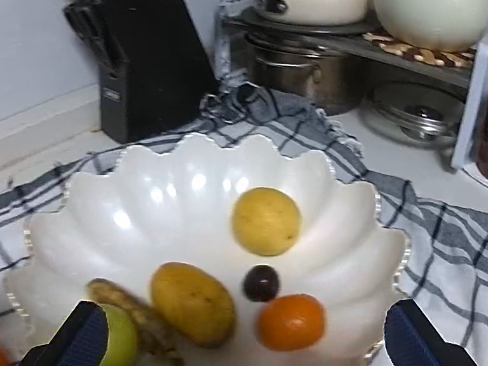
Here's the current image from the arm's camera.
From the image, the width of the orange at <291, 321> is estimated at five centimetres.
The distance from the camera to the small dark red oval fruit at <263, 279> is twenty-nine centimetres.
From the camera's viewpoint, the closer of the white scalloped bowl at <156, 209> and the orange at <291, 321> is the orange.
